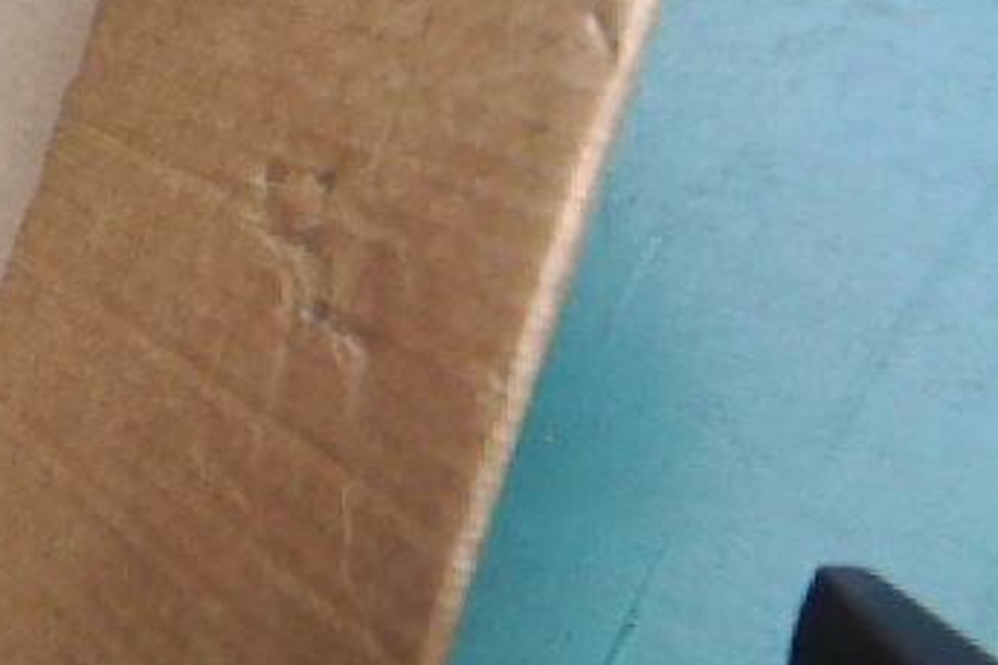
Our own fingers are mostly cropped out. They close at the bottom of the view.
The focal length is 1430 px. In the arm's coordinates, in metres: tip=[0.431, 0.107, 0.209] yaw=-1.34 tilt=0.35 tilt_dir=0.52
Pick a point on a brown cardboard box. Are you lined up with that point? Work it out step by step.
Brown cardboard box: pixel (425, 76)
Going straight down, the gripper lands at: (362, 618)
Gap right in the picture ≈ 0.004 m
Gap up in the picture ≈ 0.053 m
Picture right, in the arm's axes = (cos(yaw), sin(yaw)) = (cos(-1.34), sin(-1.34)) = (0.229, -0.973)
Picture up, in the arm's axes = (-sin(yaw), cos(yaw)) = (0.973, 0.229)
Move = gap right × picture right + gap up × picture up = 0.004 × (0.229, -0.973) + 0.053 × (0.973, 0.229) = (0.052, 0.008) m
New position = tip + move = (0.431, 0.107) + (0.052, 0.008) = (0.483, 0.115) m
Distance to move = √(0.052² + 0.008²) = 0.053 m
Lined up (within 0.02 m)? 0.053 ≥ 0.02, so no
